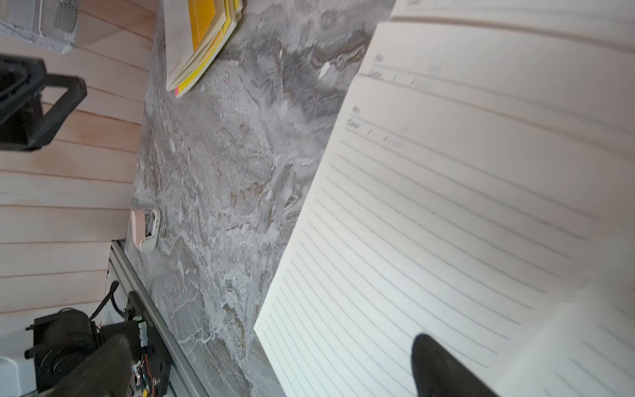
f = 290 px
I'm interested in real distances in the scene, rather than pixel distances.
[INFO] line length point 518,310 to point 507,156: 7 cm
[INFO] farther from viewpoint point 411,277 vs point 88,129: point 88,129
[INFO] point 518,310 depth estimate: 15 cm
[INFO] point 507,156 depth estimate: 16 cm
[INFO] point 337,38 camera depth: 23 cm
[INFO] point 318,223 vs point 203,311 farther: point 203,311
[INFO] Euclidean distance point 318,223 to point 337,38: 14 cm
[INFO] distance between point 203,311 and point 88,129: 49 cm
